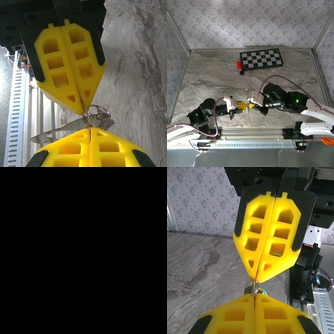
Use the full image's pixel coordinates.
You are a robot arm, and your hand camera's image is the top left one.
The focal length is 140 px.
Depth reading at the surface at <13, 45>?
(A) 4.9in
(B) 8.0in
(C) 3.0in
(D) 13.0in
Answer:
A
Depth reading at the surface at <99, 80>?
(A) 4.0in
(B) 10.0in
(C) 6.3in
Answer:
A
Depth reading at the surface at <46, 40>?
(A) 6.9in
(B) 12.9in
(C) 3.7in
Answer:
C
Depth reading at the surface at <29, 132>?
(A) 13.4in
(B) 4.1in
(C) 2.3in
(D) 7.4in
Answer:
A
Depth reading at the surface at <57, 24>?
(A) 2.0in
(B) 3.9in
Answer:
B
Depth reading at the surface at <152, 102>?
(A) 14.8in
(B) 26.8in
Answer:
A
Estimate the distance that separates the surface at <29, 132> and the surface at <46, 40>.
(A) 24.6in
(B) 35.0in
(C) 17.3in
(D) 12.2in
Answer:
D
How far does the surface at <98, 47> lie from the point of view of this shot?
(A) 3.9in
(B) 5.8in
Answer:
A
